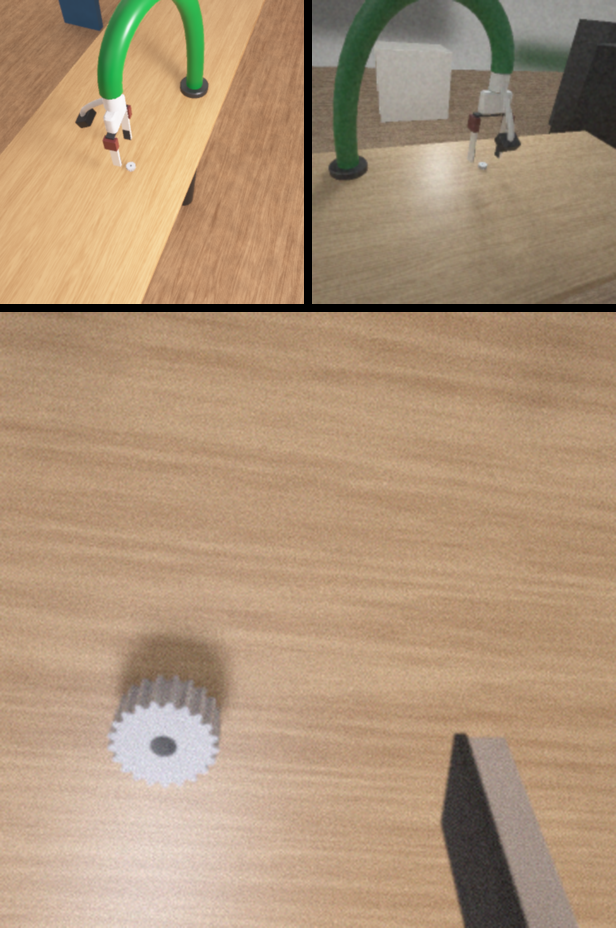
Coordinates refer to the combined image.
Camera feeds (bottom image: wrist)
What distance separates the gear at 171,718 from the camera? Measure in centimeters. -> 15.3 cm
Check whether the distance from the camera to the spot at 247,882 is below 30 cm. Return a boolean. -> true
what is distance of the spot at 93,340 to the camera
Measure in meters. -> 0.123 m
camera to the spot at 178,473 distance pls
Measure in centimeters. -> 13.6 cm
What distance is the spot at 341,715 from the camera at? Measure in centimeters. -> 16.8 cm
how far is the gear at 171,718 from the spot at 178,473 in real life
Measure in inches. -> 2.1 in
